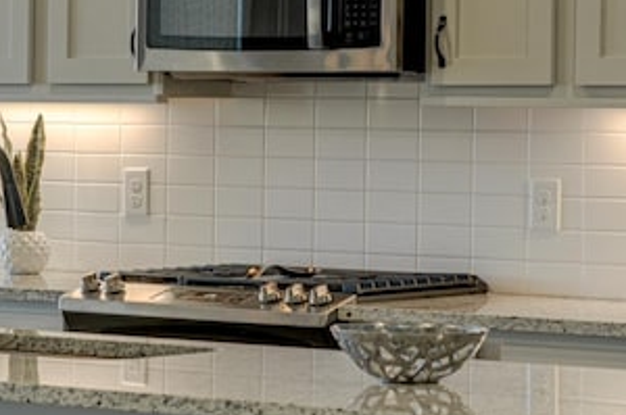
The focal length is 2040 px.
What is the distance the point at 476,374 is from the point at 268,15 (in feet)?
5.91

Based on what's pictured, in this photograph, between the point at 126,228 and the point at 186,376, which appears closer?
the point at 186,376

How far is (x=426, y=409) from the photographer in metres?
2.67

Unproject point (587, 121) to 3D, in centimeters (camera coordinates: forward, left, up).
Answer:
(480, -64, 20)

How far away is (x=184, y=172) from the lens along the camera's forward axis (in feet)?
17.2

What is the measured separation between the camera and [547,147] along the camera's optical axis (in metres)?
4.84

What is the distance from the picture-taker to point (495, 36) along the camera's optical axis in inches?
179

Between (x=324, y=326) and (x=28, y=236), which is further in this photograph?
(x=28, y=236)

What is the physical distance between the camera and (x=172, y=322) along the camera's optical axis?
4.48 meters

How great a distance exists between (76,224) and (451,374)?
2.55 m

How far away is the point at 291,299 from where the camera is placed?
4426 millimetres

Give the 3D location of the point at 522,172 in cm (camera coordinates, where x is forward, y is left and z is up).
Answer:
(487, -50, 8)

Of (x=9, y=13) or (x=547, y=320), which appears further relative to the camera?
(x=9, y=13)

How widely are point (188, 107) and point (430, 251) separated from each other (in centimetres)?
76

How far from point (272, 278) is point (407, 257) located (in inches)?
16.4

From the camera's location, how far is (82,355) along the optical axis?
3512 mm

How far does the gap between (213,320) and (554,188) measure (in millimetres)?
929

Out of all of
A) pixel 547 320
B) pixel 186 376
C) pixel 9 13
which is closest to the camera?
pixel 186 376

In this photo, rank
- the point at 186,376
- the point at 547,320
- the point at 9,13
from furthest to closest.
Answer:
the point at 9,13 → the point at 547,320 → the point at 186,376

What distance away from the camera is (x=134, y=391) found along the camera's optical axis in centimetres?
281

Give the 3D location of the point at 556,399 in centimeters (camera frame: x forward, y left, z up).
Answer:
(281, -33, -26)

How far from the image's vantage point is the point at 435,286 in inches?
184

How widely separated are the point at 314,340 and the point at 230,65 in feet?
2.57
